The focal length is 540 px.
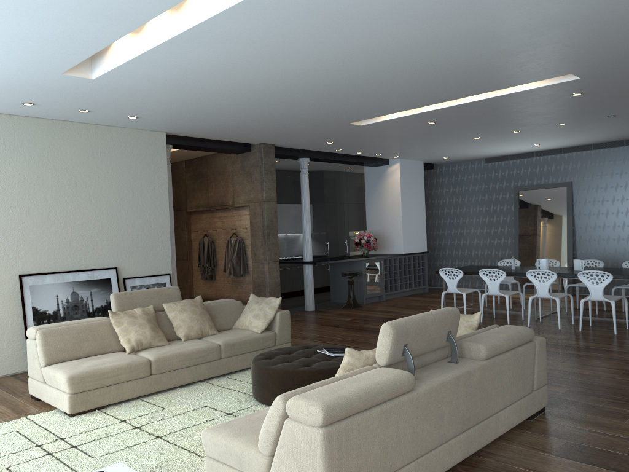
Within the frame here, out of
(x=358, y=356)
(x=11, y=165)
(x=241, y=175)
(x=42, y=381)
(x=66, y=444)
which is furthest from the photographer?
(x=241, y=175)

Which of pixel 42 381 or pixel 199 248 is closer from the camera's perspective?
pixel 42 381

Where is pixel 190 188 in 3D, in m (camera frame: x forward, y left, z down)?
(10.54, 2.39, -0.92)

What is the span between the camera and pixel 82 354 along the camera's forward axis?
16.9 ft

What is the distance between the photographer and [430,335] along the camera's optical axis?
3444 mm

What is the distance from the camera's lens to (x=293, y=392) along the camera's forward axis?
2.75 m

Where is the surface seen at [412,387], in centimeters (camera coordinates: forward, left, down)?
(299, -54, 83)

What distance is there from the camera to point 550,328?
7.64 m

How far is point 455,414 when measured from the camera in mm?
3289

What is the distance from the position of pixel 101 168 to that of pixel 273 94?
2670mm

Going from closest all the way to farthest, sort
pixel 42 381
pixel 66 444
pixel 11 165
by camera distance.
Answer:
pixel 66 444, pixel 42 381, pixel 11 165

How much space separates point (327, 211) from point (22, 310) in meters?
8.14

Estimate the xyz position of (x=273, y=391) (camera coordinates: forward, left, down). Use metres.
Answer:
(4.57, 0.35, 1.31)

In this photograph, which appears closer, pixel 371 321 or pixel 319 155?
pixel 371 321

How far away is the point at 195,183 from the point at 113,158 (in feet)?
10.7

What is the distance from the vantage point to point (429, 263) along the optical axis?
44.1ft

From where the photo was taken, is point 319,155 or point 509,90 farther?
point 319,155

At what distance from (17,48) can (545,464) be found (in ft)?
15.6

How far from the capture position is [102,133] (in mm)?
7080

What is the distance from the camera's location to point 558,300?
7.55 meters

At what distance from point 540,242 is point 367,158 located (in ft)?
13.2

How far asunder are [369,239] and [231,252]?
306cm

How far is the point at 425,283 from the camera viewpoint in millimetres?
12503
